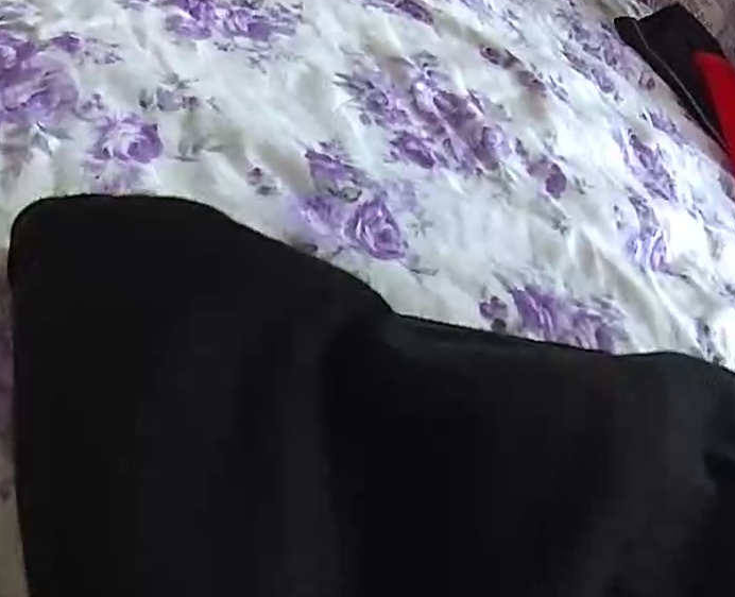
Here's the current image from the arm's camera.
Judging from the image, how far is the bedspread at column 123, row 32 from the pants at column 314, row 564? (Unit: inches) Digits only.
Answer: 6.9
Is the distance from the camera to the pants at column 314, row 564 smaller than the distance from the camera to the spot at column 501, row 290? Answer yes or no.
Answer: yes
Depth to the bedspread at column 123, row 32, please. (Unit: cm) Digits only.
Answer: 19.2
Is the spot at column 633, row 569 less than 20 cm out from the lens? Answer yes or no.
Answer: yes
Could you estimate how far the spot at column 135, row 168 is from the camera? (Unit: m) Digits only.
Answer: 0.160
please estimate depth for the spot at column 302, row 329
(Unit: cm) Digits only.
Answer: 12.5
